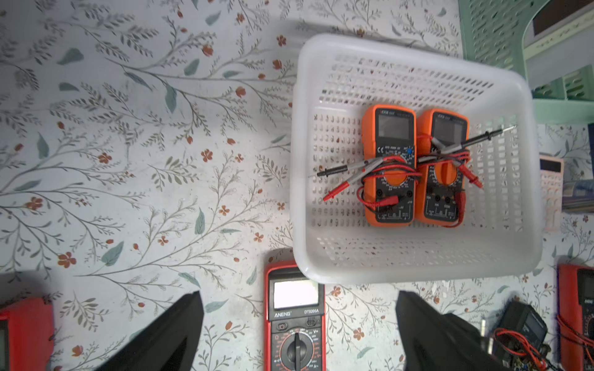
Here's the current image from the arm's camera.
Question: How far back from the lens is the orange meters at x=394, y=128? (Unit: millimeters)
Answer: about 319 millimeters

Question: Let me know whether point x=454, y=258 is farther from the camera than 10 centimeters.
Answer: yes

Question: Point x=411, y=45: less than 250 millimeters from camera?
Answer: no

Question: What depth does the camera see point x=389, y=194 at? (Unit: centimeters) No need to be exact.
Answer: about 31 centimeters

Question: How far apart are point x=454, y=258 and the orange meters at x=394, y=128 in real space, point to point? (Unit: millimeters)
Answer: about 190 millimeters

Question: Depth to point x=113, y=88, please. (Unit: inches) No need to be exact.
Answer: about 11 inches

